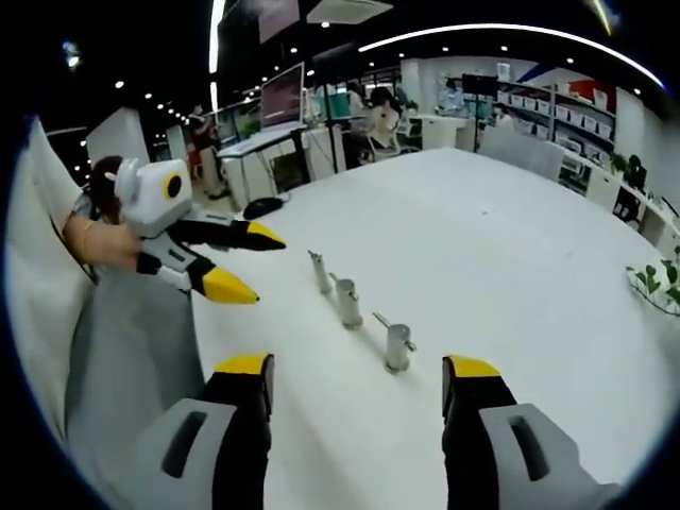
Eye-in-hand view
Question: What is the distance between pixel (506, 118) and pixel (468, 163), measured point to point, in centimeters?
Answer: That's roughly 345.1 centimeters.

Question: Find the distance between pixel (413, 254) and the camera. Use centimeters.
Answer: Around 34.8 centimeters.

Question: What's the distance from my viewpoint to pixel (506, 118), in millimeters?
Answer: Somewhere near 2556 millimeters.

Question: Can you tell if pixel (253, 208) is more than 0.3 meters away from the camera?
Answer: yep

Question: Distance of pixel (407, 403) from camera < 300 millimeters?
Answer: yep

